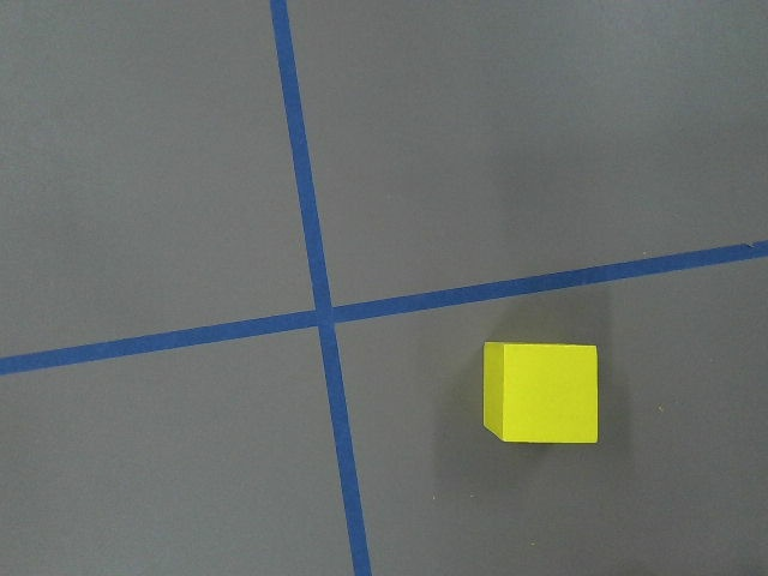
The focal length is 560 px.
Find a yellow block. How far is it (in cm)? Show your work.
Location: (540, 387)
Edge pixels: (484, 392), (597, 392)
Apparent span = 597 - 484 = 113 px
Physical span ≈ 6.2 cm
Depth = focal length * physical span / apparent span = 560 * 6.2 / 113 = 30.7 cm
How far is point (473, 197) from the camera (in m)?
0.340
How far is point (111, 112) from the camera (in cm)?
33.4
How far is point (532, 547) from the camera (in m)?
0.334
